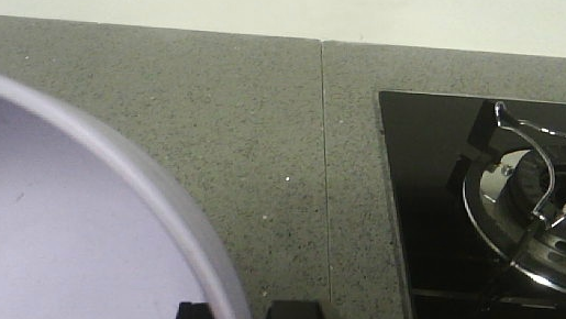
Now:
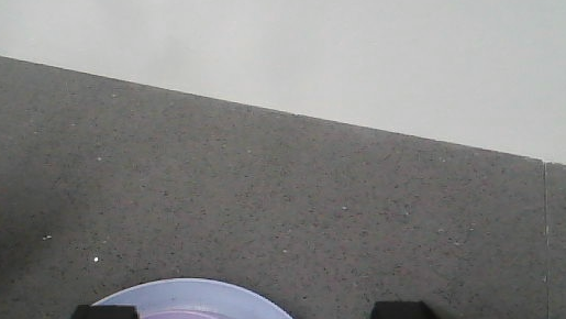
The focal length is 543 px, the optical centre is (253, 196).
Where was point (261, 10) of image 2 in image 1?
out of view
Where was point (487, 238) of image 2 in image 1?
[277, 104]
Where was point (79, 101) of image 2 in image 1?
out of view
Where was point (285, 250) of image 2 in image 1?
hidden
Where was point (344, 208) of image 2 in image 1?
[152, 97]
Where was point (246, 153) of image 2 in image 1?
[52, 62]
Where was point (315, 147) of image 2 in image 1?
[121, 50]
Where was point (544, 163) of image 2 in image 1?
[321, 41]
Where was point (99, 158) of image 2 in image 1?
out of view
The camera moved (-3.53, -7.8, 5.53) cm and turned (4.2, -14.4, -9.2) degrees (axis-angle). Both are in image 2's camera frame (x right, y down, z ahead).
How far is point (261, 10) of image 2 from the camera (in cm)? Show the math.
Same point in image 1: out of view, so can't triangulate
Depth ~ 59.5 cm
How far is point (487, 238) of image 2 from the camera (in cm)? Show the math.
Same point in image 1: (277, 104)
Lens distortion: small
With the camera's turn undone = (277, 104) rotated by (-4.2, 14.4, 9.2) degrees = (429, 158)
Parallax in y = 158 - 238 = -80 px
Pixels from centre = 158 - 196 = -38 px
Depth = (focal length * move down - pixels from centre * move ahead) / parallax = (543 * (-7.8) - (-38) * 5.53) / (-80) = (-4235.4 - (-210.14)) / (-80) = -4025.26 / (-80) = 50.3 cm
